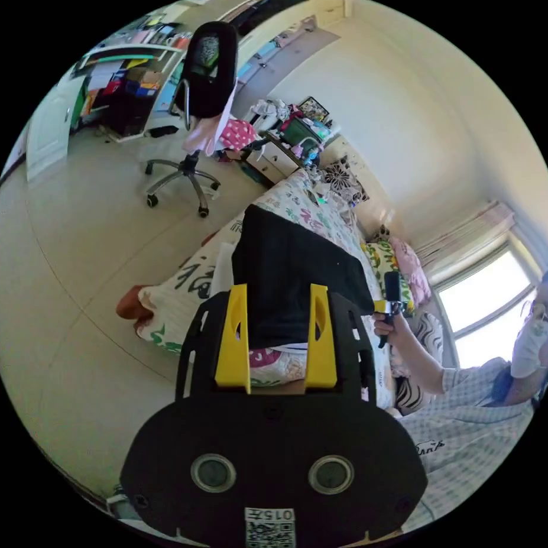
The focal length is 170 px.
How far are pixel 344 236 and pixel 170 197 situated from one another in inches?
54.85

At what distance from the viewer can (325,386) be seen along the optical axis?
57 millimetres

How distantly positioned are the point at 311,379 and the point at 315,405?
0.015 meters

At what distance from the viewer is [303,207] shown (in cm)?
102.9

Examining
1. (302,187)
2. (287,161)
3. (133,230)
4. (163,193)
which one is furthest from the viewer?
(287,161)

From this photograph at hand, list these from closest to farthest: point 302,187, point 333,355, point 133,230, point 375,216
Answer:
point 333,355 → point 133,230 → point 302,187 → point 375,216

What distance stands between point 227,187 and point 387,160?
2.031 metres

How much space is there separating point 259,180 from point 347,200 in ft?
3.540

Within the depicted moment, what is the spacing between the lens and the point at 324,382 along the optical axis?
0.189 ft

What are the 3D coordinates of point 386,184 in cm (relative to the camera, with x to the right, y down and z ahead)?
(151.8, -124.5, 176.3)

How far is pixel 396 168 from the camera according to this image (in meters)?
1.584

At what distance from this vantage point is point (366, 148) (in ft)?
5.091

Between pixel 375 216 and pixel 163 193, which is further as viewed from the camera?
pixel 375 216

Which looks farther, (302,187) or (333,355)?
(302,187)

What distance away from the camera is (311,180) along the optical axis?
5.043 feet

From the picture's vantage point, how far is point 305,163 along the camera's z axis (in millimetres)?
1625

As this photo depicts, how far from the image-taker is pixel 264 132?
1.427 m

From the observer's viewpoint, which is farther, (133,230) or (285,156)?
(285,156)

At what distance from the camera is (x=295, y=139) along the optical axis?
149.0cm

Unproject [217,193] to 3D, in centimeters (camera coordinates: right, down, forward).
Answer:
(-43.5, -61.5, 114.9)

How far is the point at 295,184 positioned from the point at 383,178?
1535 millimetres

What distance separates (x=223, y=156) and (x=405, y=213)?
252.4cm

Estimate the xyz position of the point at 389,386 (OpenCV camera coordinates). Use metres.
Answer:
(0.781, 0.756, 0.791)
